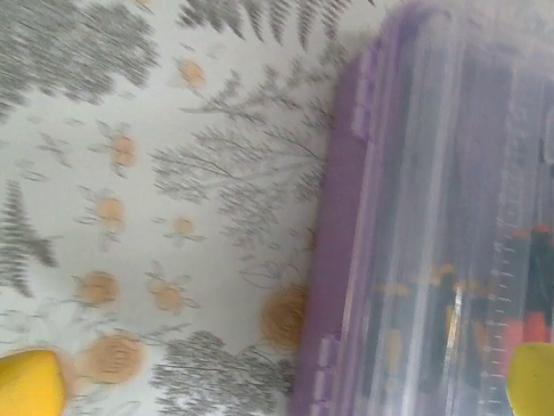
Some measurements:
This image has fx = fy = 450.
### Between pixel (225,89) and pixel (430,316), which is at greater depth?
Pixel (225,89).

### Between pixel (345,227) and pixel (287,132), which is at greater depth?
Pixel (287,132).

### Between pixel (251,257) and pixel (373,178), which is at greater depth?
Pixel (251,257).

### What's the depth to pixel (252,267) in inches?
10.8 inches.

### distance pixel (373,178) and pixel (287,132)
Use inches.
3.4 inches.

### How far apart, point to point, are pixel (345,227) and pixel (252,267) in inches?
2.7 inches.

